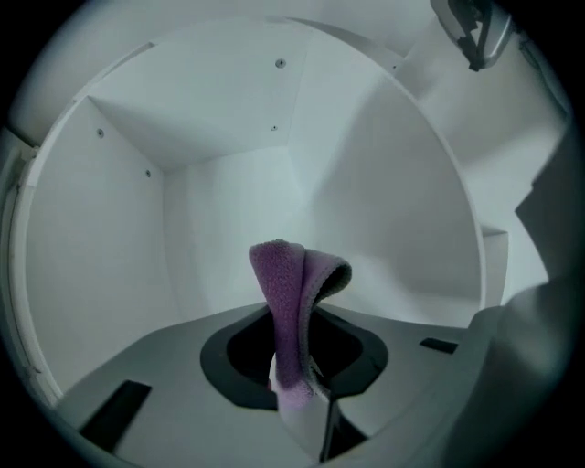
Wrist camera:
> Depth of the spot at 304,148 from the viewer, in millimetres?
About 221 millimetres from the camera.
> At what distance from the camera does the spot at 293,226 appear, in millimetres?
Its depth is about 276 millimetres.
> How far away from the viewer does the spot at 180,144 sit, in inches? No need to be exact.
8 inches, roughly.
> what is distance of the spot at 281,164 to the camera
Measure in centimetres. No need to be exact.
It's 29 centimetres away.
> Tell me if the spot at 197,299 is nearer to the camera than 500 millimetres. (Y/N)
Y
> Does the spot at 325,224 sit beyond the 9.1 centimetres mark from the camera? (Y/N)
Y
